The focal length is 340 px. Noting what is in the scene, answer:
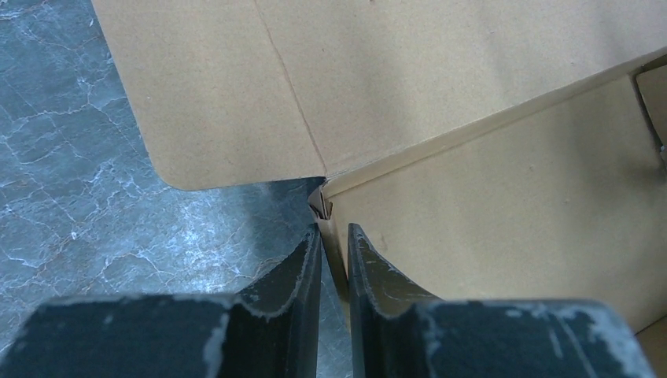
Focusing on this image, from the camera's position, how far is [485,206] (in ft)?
0.70

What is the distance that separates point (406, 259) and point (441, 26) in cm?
12.6

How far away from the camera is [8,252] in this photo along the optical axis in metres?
0.16

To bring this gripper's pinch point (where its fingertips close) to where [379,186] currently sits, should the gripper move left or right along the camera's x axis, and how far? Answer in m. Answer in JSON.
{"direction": "right", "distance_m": 0.025}

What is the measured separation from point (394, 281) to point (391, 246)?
11.5 cm

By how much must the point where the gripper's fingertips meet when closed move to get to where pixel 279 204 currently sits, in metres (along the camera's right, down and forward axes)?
(-0.031, -0.011, 0.040)

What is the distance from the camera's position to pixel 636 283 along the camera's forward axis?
238 mm

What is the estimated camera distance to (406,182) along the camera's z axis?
0.20m

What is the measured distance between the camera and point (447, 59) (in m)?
0.16

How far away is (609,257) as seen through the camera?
0.766ft

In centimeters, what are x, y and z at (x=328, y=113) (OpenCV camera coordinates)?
(-0.4, -3.3, 14.4)

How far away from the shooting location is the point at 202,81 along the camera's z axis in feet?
0.43

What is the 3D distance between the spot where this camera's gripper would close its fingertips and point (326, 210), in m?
0.04

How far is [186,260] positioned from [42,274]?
66mm

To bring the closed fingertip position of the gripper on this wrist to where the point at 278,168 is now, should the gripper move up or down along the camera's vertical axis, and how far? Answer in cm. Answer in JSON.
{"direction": "up", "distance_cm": 2.7}

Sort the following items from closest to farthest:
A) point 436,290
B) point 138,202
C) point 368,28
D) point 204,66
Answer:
point 204,66
point 368,28
point 138,202
point 436,290

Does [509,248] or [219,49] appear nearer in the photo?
[219,49]

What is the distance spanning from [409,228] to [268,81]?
0.12 m

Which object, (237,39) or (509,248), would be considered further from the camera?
(509,248)

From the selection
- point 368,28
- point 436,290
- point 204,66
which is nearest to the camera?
point 204,66

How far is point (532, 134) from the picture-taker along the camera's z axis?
22.2 centimetres

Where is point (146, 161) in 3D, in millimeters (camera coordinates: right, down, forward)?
(-99, -15, 174)

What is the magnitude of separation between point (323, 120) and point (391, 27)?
0.186ft

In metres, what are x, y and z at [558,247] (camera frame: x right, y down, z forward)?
(0.146, 0.038, 0.224)

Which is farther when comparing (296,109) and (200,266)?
(200,266)

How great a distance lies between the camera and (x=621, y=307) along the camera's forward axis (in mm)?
234
